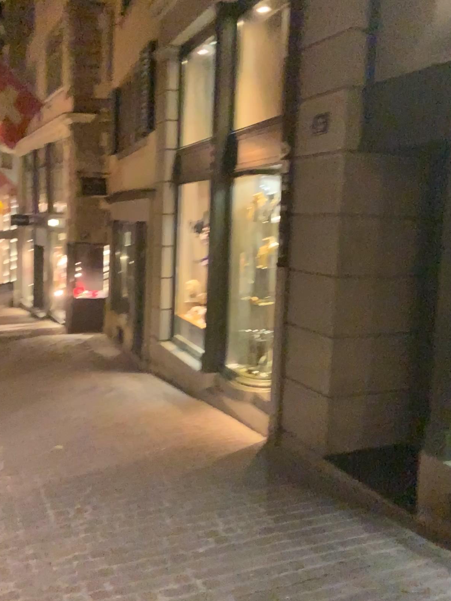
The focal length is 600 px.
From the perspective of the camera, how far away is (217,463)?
4.82 m

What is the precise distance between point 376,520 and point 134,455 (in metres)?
2.06

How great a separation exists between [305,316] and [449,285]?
152cm

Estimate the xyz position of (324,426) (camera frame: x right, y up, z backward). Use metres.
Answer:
(0.80, -1.01, -4.85)

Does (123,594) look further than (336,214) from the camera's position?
No

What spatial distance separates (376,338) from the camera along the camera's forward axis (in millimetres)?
4923

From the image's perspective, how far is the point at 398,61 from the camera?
4.20 meters

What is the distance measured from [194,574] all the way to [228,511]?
80 cm

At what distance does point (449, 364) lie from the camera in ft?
12.1

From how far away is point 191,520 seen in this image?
12.4 feet

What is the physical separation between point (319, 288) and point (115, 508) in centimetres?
223

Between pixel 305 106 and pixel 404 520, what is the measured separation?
10.1ft

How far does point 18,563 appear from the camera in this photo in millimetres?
3222

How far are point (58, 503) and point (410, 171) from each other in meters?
3.36

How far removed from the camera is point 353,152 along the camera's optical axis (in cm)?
455

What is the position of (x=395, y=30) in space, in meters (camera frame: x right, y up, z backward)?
(1.20, 1.90, -4.21)

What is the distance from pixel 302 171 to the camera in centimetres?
482

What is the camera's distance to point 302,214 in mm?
4894

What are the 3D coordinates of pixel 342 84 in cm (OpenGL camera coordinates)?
(87, 162, -449)
